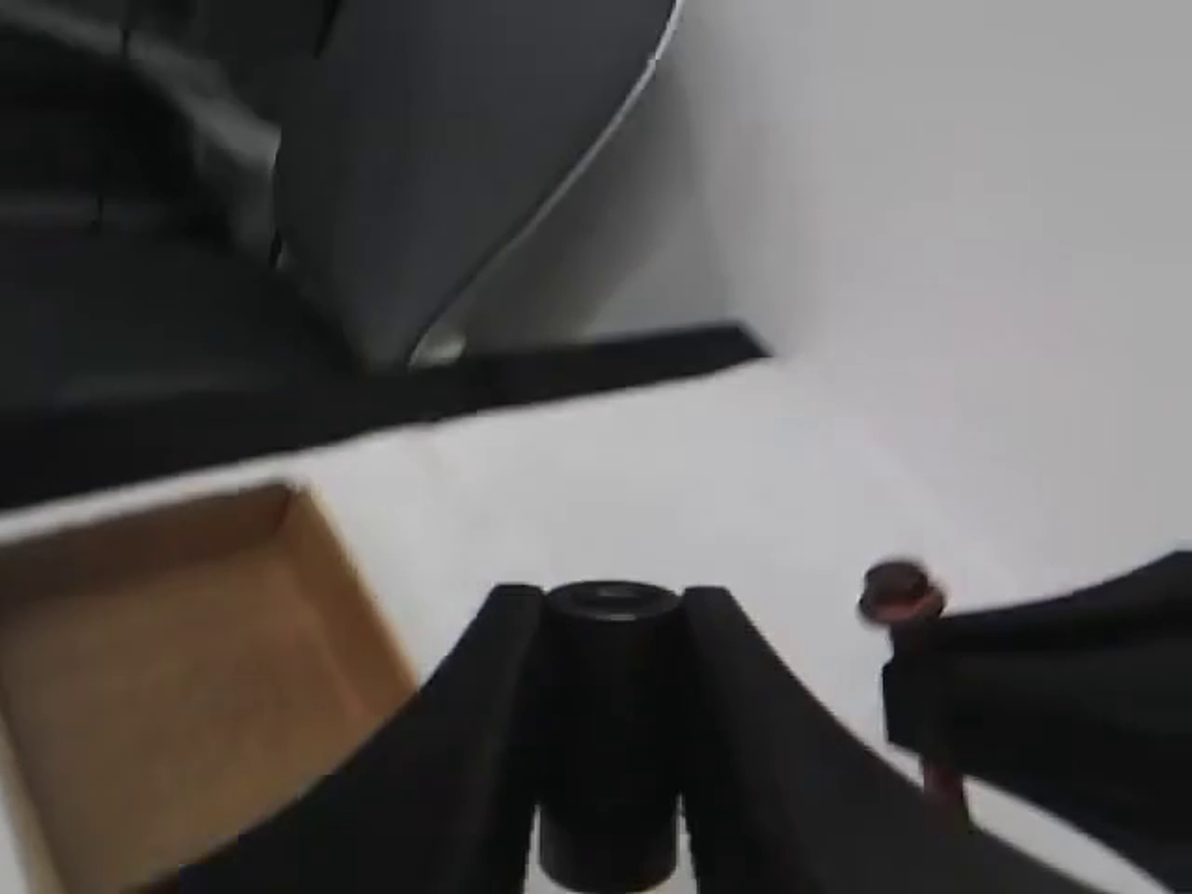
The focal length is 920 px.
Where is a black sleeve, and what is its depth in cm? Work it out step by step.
Position in the image: (608, 652)
Edges: (545, 734), (679, 740)
Size in the image = sqrt((679 - 545)^2 + (740 - 734)^2) = 134 px
Physical size ≈ 1.5 cm
Depth = focal length * physical size / size in the image = 920 * 1.5 / 134 = 10.3 cm
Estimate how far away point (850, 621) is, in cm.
62.1
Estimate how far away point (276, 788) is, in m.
0.398
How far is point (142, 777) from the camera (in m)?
0.380
